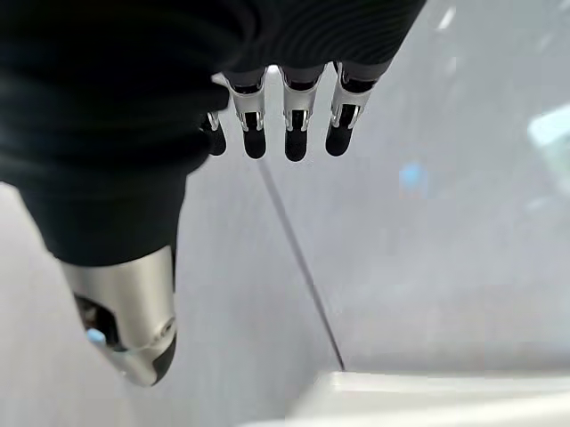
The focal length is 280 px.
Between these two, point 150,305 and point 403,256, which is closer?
point 150,305

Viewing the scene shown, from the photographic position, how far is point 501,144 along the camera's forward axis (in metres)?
0.42

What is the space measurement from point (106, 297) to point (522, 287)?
21.09 inches

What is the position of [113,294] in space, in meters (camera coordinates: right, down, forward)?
(-0.056, 0.024, 0.099)

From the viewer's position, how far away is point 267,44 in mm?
63

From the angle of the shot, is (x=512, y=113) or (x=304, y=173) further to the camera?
(x=304, y=173)

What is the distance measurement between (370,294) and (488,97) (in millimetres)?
377

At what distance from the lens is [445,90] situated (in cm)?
46.6

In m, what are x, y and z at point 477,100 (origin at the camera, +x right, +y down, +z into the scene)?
(0.327, -0.198, 0.442)

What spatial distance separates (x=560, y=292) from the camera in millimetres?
388

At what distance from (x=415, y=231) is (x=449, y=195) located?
7.8 cm

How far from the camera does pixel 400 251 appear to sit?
0.50 meters

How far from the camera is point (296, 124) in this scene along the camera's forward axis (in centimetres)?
16.0

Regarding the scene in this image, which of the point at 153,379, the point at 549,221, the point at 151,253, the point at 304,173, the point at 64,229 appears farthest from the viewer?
the point at 304,173

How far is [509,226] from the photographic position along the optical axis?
419 millimetres

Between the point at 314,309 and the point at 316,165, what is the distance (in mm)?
304

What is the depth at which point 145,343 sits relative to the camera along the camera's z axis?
0.12 m

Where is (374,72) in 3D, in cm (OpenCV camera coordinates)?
(5.5, -8.2, 15.0)

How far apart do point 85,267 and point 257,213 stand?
0.56 metres

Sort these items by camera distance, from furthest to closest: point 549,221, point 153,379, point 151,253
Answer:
1. point 549,221
2. point 153,379
3. point 151,253

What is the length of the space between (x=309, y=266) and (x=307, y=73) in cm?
49.2

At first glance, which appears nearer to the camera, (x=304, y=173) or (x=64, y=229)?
(x=64, y=229)

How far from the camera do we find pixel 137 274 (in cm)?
9.5
